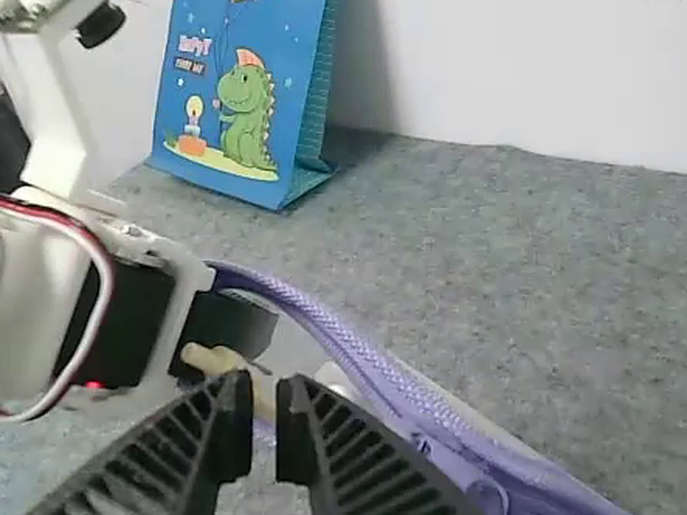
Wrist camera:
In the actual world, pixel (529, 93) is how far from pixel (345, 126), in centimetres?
Around 20.4 centimetres.
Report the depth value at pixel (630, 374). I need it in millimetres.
Around 377 millimetres.
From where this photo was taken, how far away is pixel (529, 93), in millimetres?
Around 548 millimetres.
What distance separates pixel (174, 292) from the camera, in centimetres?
Around 21.8 centimetres.
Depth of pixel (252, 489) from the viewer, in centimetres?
Around 37.3 centimetres.
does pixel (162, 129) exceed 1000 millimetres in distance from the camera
No.
